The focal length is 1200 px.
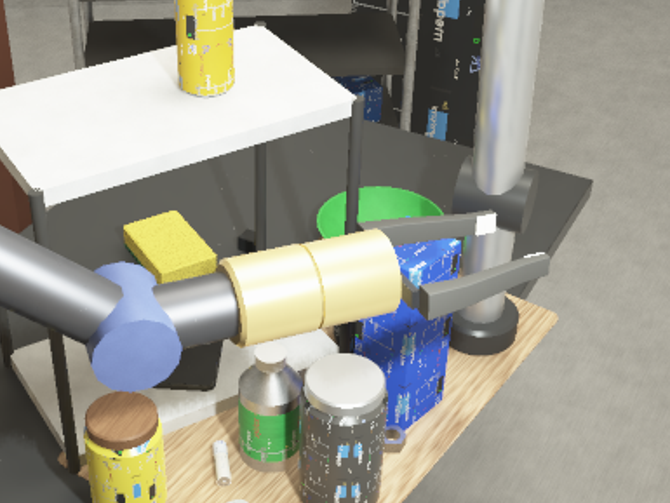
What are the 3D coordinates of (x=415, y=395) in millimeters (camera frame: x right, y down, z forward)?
(81, 146, 1214)

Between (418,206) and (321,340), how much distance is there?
280 millimetres

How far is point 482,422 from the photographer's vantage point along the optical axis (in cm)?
242.8

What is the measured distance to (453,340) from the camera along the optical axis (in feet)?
4.36

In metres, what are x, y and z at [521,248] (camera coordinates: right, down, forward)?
(0.230, -0.004, 1.505)

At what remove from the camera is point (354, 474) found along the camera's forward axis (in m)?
1.09

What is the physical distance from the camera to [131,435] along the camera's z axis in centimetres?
104.9

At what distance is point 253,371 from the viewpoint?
1.13 m

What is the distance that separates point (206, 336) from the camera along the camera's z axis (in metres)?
0.78

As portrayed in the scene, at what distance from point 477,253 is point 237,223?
1.234ft

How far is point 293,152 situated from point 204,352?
47.2cm

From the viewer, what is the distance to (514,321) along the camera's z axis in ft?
4.36

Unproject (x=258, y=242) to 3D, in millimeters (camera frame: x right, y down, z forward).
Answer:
(-90, -10, 1398)

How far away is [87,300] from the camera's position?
0.73 metres

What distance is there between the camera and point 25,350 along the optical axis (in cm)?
128.4
